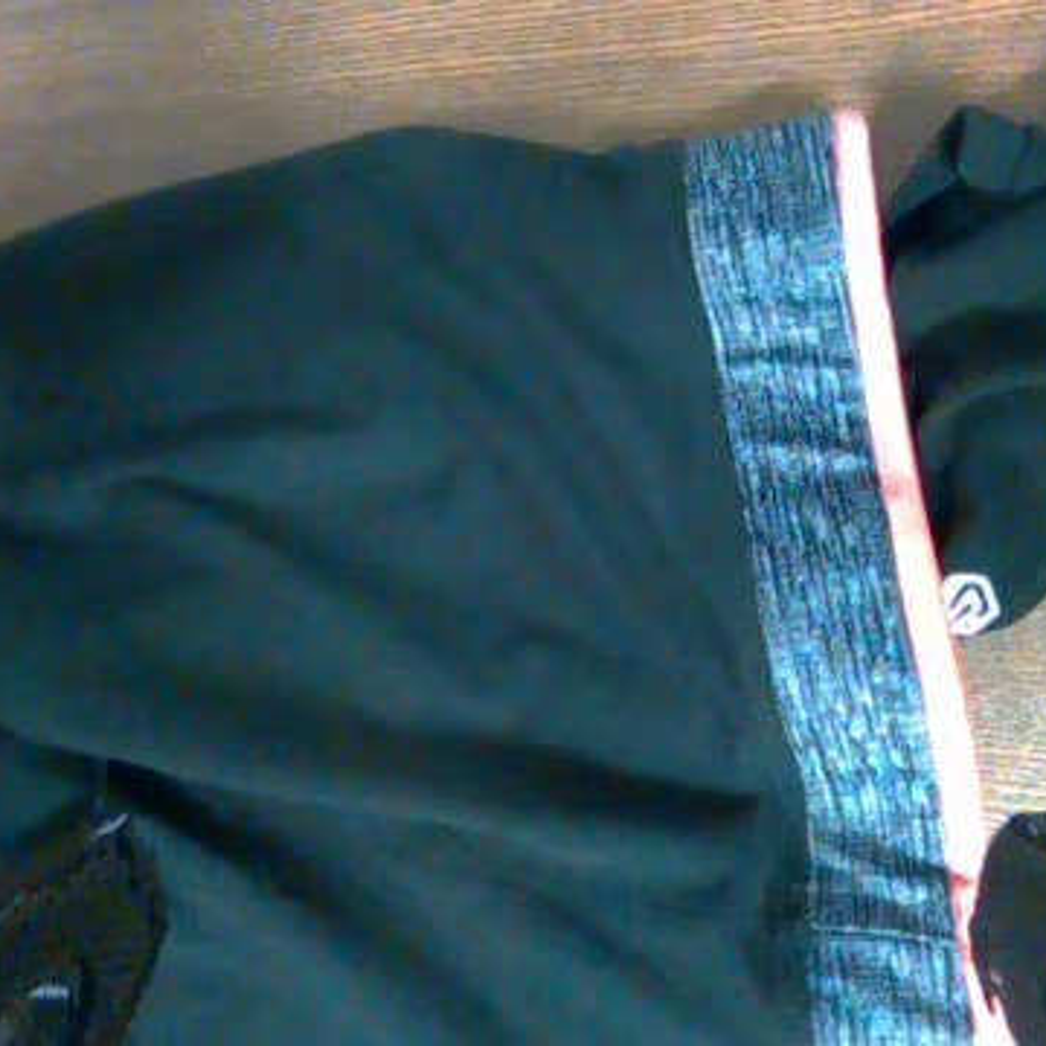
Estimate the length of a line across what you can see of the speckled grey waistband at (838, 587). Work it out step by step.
True span: about 3.3 cm
Edge pixels: (758, 600), (893, 579)
Apparent span = sqrt((893 - 758)^2 + (600 - 579)^2) = 137 px
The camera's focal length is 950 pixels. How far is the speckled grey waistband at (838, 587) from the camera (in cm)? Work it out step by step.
Depth = focal length * true span / apparent span = 950 * 3.3 / 137 = 22.9 cm
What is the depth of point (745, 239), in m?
0.234
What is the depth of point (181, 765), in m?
0.282
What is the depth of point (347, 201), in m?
0.287
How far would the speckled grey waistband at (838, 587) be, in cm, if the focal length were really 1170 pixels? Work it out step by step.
Depth = focal length * true span / apparent span = 1170 * 3.3 / 137 = 28.2 cm
